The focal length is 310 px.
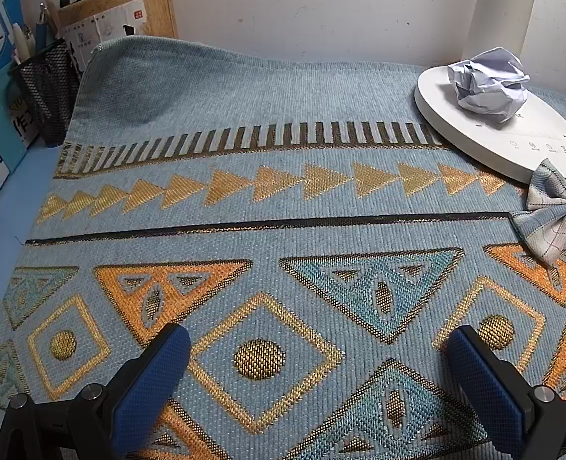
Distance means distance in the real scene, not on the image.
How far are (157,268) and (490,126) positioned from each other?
0.211 meters

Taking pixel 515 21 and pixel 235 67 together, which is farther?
pixel 235 67

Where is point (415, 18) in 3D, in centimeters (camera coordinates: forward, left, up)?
(20.8, -11.2, 19.1)

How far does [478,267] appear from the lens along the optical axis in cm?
11.8

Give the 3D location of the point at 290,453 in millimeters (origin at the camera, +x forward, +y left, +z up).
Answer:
(83, -1, -74)

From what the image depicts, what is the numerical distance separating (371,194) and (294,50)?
0.174 metres

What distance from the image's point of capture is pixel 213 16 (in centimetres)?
21.5

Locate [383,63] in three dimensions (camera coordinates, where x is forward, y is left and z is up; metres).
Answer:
(0.243, -0.089, 0.154)

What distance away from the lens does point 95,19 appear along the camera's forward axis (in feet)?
0.458

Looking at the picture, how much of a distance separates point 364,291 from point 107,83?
212 millimetres

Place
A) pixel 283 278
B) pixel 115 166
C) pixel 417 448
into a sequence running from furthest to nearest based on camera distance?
1. pixel 115 166
2. pixel 283 278
3. pixel 417 448

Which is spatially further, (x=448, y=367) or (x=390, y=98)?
(x=390, y=98)

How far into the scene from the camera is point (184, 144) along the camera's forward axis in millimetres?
190

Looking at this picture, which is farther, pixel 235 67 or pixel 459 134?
pixel 235 67

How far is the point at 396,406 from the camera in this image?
88 millimetres

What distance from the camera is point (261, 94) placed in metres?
0.221

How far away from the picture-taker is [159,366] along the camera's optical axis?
86 mm

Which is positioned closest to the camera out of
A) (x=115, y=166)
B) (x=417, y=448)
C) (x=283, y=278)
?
(x=417, y=448)

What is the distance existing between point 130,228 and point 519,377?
0.177m

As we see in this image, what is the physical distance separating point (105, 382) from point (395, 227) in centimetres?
14.5

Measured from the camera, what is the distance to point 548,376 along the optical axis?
8.1 cm

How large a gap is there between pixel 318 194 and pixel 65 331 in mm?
144

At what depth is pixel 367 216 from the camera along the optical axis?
0.464 feet
